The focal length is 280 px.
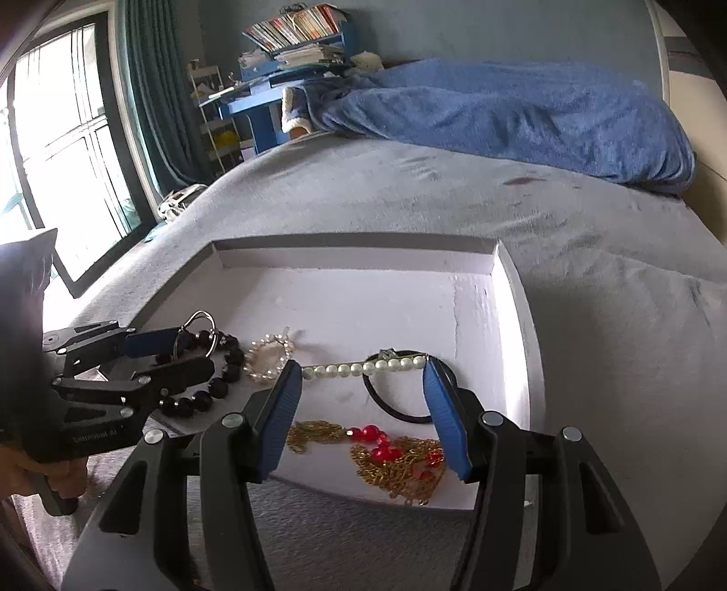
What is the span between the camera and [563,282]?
0.21 m

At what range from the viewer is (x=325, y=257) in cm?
25.1

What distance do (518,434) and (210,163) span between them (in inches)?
87.70

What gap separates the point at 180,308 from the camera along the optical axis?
237 millimetres

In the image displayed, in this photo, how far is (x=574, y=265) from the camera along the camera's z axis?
226 mm

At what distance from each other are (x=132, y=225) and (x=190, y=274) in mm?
1971

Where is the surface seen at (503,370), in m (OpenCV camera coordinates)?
(0.089, 0.045, 0.153)

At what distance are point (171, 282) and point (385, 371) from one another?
0.22 m

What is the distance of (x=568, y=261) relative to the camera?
0.23 metres

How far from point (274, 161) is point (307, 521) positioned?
694 mm

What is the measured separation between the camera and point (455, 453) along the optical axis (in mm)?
73

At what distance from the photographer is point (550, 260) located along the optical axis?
237 mm

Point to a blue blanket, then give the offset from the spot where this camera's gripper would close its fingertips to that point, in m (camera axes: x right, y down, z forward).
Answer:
[500,114], offset (0.389, -0.548, 0.451)

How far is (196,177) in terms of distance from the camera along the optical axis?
157.9 cm

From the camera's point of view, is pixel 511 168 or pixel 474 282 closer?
pixel 474 282

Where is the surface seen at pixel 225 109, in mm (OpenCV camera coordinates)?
(-789, -1107, 1227)

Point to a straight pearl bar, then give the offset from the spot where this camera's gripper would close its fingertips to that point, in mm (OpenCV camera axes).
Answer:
[364,366], offset (1, 5, 38)

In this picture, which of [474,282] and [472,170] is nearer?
[474,282]

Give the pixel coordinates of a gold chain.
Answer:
[395, 468]

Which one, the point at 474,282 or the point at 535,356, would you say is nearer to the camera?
the point at 535,356

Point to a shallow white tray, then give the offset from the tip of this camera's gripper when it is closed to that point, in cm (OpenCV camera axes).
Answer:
(514, 291), offset (9.9, -4.1, 3.3)

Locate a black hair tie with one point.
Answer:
(400,409)
